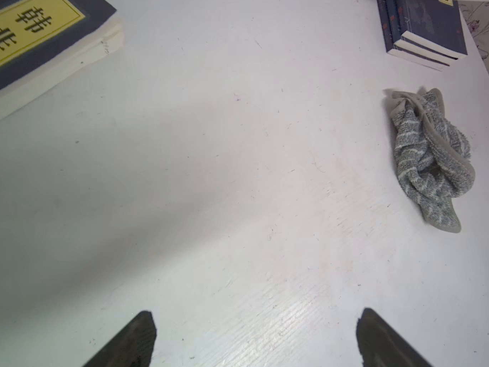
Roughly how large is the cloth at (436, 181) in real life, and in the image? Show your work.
Real size ~ 18.0 cm
Opposite edges: (425, 91), (442, 230)
Apparent size = sqrt((442 - 425)**2 + (230 - 91)**2) = 140 px
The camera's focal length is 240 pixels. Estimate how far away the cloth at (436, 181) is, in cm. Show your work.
Depth = focal length * real size / apparent size = 240 * 18.0 / 140 = 30.9 cm
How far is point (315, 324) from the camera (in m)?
0.21
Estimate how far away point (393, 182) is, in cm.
28.7
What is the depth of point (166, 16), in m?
0.20
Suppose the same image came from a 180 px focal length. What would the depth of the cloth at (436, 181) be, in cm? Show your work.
Depth = focal length * real size / apparent size = 180 * 18.0 / 140 = 23.1 cm
